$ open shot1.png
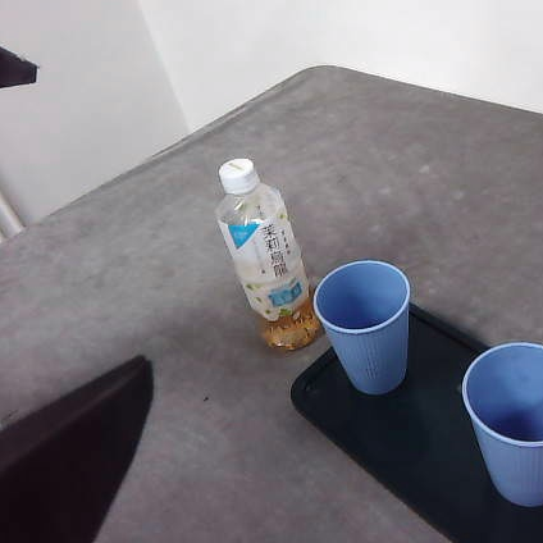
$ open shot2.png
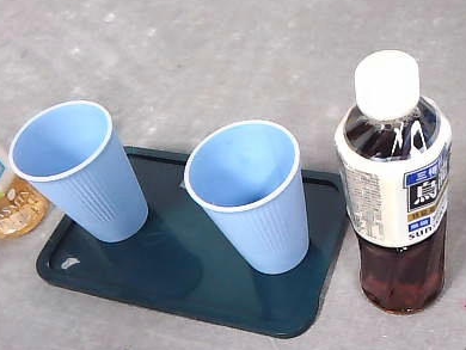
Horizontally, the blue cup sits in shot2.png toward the left.
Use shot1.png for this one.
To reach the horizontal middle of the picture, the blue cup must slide left.
